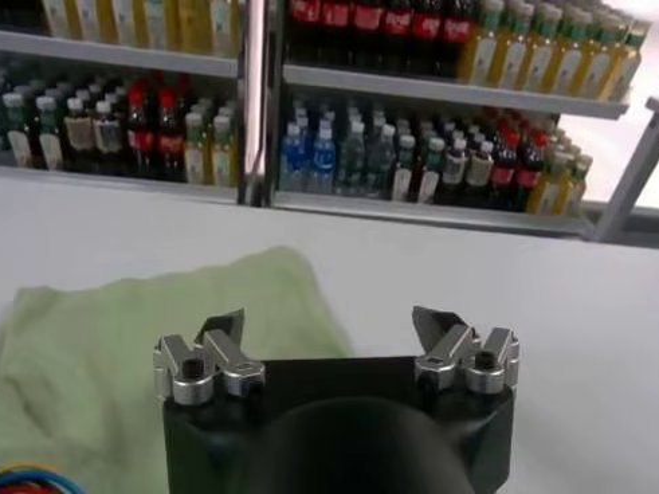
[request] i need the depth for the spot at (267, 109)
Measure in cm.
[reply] 103.8 cm
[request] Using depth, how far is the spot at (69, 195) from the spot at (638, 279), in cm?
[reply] 43.4 cm
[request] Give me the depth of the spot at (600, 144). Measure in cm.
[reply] 156.3 cm
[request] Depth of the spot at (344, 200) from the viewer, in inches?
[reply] 44.5 in
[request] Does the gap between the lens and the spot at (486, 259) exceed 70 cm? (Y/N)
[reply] N
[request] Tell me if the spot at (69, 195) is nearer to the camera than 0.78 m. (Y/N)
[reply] Y
